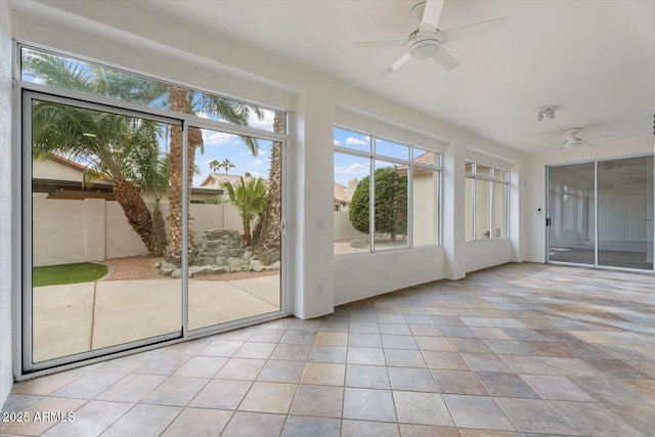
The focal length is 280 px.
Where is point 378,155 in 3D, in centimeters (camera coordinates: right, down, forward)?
(78, -98, 438)

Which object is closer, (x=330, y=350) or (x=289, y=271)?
(x=330, y=350)

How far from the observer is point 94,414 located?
1.75m

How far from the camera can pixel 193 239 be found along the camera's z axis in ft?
9.36

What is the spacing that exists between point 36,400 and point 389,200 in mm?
4280

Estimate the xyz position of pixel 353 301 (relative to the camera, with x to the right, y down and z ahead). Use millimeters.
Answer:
(373, 1185, 4043)

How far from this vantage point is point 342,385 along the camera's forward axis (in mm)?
2070

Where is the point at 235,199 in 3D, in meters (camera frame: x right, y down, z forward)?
(-1.02, -0.22, 3.13)

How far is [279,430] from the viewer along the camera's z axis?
5.37 ft

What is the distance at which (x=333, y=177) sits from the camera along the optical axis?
3568 millimetres

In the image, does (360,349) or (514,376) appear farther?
(360,349)

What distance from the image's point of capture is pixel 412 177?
4.92m

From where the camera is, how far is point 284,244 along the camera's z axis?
11.2 feet

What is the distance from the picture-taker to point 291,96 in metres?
3.35

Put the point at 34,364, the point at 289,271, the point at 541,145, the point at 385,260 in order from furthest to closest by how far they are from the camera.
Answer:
the point at 541,145 → the point at 385,260 → the point at 289,271 → the point at 34,364

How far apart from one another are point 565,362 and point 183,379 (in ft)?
10.2

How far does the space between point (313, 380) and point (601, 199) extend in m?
8.09

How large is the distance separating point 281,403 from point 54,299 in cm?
203

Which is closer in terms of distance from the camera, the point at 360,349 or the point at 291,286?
the point at 360,349

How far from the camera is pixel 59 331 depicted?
2.31m

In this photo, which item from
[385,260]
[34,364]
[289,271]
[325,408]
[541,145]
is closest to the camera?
[325,408]

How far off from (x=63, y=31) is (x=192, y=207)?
5.32ft

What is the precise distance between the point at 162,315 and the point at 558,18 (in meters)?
4.43
